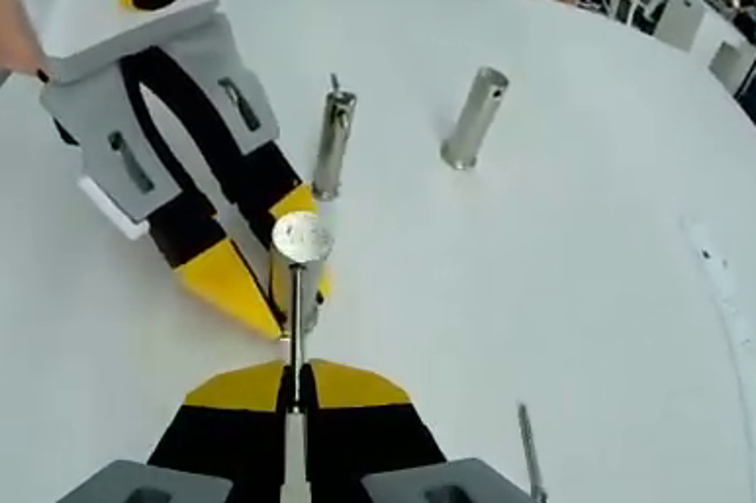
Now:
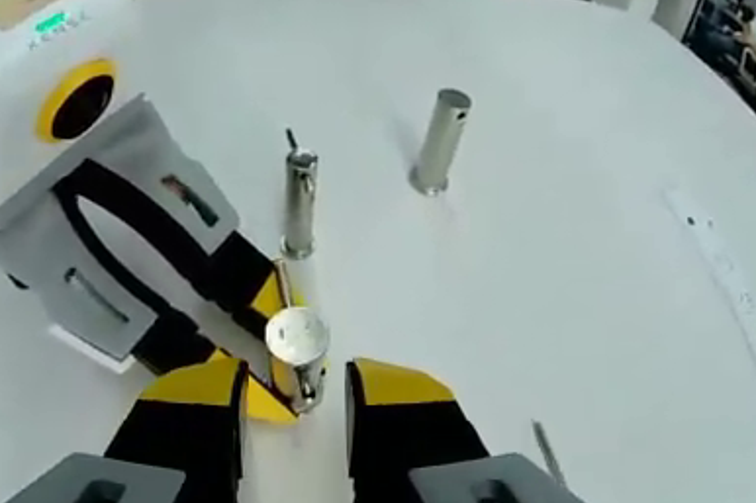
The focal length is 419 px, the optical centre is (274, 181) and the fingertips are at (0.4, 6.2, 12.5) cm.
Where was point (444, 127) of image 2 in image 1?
[480, 104]
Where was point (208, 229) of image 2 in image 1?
[248, 133]
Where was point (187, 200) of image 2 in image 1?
[236, 104]
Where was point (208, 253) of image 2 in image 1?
[243, 153]
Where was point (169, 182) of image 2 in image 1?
[224, 85]
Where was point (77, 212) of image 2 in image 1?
[136, 89]
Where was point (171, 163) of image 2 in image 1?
[230, 69]
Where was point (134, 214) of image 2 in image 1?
[186, 110]
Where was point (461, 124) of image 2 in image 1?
[496, 102]
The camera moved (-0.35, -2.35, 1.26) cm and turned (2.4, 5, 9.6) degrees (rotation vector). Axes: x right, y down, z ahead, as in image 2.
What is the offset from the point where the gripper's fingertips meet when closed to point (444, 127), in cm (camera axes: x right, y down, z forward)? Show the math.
In image 1: (480, 104)
Lens distortion: too large to triangulate
Depth by eye ≈ 21.4 cm
Right of the camera ≈ 9.3 cm
Down from the camera ≈ -2.9 cm
Offset = (right, down, depth) − fingertips = (9.3, -2.9, 21.4) − (0.4, 6.2, 12.5) = (8.9, -9.1, 8.9) cm
Would closing now pinch that exact spot? no
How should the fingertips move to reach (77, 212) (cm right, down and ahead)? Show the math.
In image 1: (136, 89)
Lens distortion: too large to triangulate
Depth by eye ≈ 13.4 cm
Right of the camera ≈ -6.9 cm
Down from the camera ≈ 1.1 cm
Offset = (right, down, depth) − fingertips = (-6.9, 1.1, 13.4) − (0.4, 6.2, 12.5) = (-7.3, -5.1, 0.9) cm
Would closing now pinch that exact spot? no
